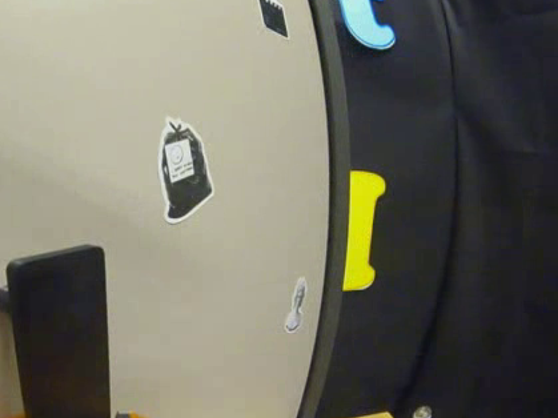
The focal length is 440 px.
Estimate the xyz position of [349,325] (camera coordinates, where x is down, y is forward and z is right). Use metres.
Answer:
(0.302, 1.009, 0.185)

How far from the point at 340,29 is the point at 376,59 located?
0.365ft

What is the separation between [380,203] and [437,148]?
240 millimetres

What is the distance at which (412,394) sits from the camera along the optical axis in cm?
111.0

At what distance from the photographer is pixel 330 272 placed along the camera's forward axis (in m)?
0.368

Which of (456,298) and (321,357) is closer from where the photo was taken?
(321,357)

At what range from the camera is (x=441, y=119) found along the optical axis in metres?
1.049

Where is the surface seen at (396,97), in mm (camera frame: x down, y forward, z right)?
(-290, 990, 300)

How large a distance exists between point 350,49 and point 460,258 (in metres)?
0.621

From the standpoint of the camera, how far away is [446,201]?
1074mm

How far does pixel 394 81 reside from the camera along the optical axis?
3.235 feet

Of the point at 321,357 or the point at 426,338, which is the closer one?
the point at 321,357

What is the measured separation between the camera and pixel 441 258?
1089 millimetres

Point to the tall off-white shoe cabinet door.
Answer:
(76, 109)

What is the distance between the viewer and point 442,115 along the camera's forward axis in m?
1.050

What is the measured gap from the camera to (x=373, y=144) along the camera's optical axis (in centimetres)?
97.4

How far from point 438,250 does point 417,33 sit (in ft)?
1.995
